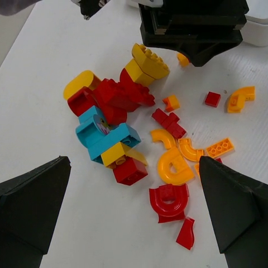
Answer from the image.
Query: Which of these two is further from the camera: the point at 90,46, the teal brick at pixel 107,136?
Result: the point at 90,46
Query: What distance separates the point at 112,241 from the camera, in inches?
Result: 12.3 inches
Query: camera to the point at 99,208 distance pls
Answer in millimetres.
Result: 331 millimetres
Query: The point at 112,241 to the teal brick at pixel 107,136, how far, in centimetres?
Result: 15.3 centimetres
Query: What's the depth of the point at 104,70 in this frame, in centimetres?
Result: 38.5 centimetres
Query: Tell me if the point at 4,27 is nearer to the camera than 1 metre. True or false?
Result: true
